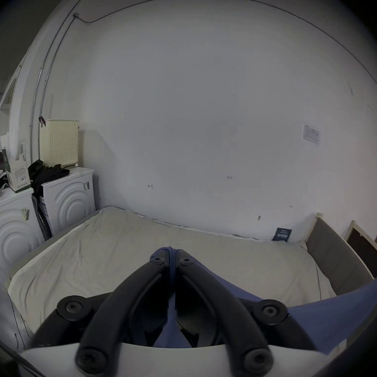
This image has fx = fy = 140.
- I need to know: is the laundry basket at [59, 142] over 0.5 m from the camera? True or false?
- True.
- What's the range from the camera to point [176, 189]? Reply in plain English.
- It's 1.145 m away.
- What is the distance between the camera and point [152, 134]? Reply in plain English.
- The camera is 1.059 m from point [152, 134].
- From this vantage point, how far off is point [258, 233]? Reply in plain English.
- Point [258, 233] sits about 1.120 m away.
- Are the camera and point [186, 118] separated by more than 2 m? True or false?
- False.
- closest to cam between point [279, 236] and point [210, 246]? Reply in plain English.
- Point [210, 246], it seems.
